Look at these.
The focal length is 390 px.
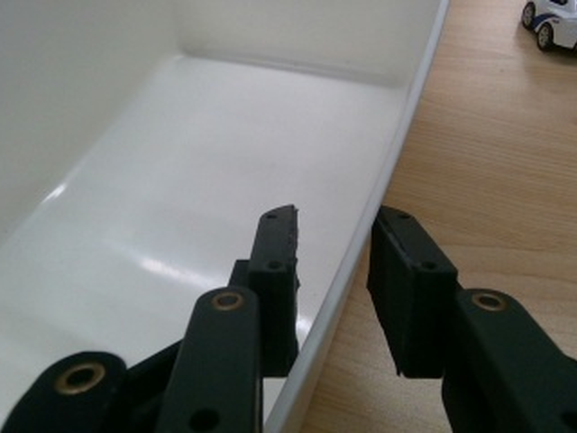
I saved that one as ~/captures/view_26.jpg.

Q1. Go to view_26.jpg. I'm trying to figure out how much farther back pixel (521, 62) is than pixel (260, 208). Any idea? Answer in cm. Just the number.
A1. 3.6

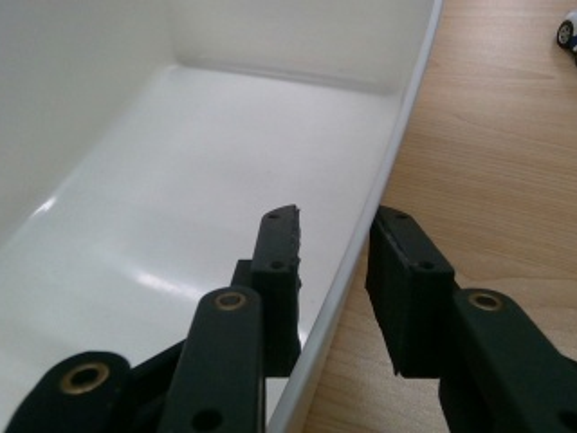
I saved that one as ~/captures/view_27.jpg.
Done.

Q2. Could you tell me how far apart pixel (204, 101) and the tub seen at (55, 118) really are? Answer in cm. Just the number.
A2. 9.0

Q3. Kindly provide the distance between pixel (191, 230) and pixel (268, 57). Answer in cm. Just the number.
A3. 13.6

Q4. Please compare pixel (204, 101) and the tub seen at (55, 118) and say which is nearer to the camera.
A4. tub seen at (55, 118)

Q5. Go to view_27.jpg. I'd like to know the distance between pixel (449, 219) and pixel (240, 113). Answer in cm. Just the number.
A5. 14.8

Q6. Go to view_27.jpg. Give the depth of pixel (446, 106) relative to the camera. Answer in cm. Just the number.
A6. 24.1

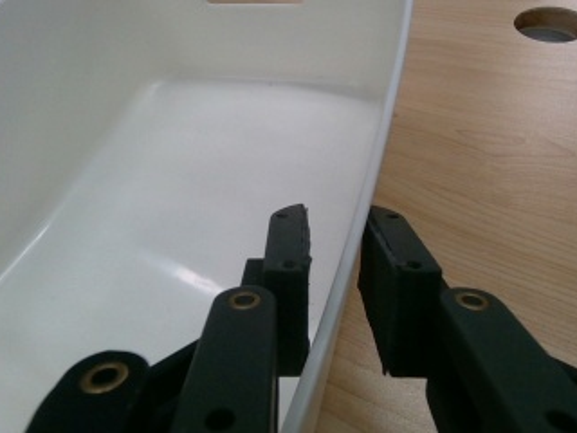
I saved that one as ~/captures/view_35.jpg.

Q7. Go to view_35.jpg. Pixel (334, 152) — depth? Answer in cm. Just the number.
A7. 23.0

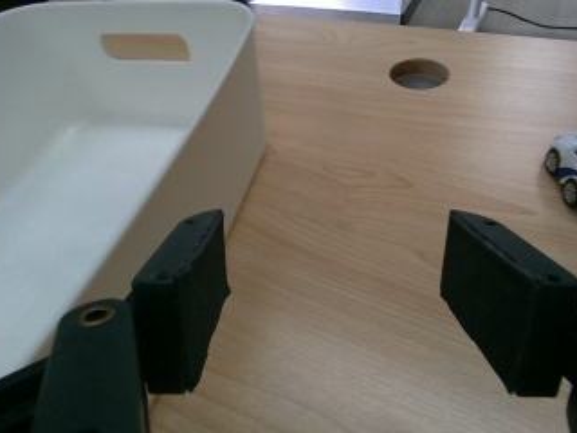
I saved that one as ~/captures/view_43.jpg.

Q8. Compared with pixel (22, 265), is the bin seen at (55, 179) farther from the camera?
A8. yes

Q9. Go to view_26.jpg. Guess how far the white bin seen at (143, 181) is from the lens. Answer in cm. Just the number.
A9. 23.5

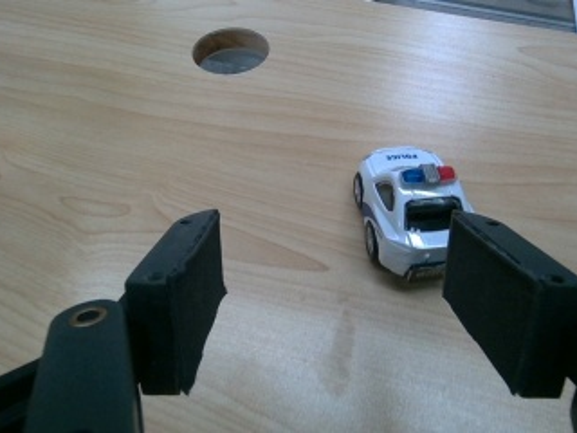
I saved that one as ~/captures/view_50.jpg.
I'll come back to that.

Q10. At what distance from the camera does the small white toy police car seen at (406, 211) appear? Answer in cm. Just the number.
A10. 14.6

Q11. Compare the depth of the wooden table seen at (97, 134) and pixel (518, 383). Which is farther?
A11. wooden table seen at (97, 134)

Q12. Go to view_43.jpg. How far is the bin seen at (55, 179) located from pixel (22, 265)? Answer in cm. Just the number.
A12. 7.7

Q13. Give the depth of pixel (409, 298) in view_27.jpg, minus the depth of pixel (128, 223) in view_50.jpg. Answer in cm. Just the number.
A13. -11.0

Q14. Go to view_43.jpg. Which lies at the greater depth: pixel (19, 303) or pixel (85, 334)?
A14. pixel (19, 303)

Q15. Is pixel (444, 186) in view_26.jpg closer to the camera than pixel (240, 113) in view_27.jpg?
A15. yes

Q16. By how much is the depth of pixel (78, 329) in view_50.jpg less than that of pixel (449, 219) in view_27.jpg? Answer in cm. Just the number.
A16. 12.9

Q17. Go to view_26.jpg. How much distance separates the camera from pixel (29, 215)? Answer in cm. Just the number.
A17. 22.8

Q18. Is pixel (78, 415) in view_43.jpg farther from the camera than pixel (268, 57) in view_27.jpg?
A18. no

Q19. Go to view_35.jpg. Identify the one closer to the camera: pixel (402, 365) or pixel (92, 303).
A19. pixel (402, 365)

